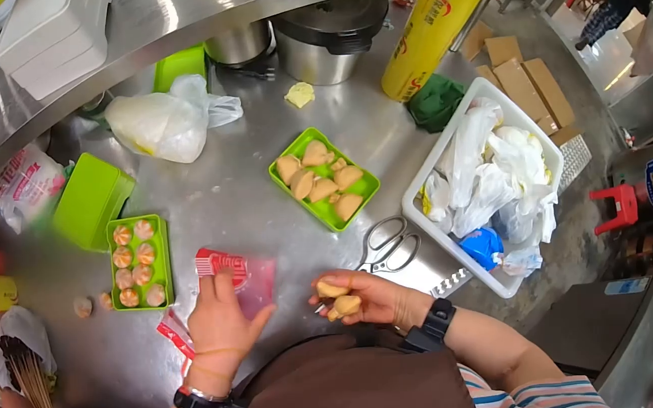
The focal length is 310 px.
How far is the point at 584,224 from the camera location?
62.51 inches

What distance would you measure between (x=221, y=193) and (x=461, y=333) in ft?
1.487

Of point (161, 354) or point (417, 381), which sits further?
point (161, 354)

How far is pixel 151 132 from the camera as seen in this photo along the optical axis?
0.448 m

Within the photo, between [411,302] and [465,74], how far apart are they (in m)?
0.589

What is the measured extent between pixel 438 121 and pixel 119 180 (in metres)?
0.629

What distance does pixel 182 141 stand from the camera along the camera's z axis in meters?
0.465

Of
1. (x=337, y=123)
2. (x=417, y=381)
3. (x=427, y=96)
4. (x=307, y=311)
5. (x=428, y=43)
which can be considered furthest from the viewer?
(x=337, y=123)

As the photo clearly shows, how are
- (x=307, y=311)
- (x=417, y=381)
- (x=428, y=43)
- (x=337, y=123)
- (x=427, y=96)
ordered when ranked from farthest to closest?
(x=337, y=123)
(x=427, y=96)
(x=307, y=311)
(x=428, y=43)
(x=417, y=381)

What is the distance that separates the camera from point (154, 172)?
0.528 m

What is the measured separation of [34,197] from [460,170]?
81.5cm

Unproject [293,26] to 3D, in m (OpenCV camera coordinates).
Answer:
(-0.049, -0.289, 0.446)

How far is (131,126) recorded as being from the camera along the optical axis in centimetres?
44.3

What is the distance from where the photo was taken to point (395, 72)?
56.3cm

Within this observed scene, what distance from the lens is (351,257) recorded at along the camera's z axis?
0.539 m

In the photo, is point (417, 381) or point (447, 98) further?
point (447, 98)

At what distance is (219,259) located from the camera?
46.9 cm

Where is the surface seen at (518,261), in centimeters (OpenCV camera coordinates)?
(33.6, 10.0, 45.7)

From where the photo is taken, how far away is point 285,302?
51.9 centimetres

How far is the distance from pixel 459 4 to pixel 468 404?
47.2cm

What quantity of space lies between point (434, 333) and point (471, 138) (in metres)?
0.327

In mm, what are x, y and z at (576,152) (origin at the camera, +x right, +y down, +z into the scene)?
(1905, -367, 1757)

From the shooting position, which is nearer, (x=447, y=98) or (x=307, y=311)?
(x=307, y=311)
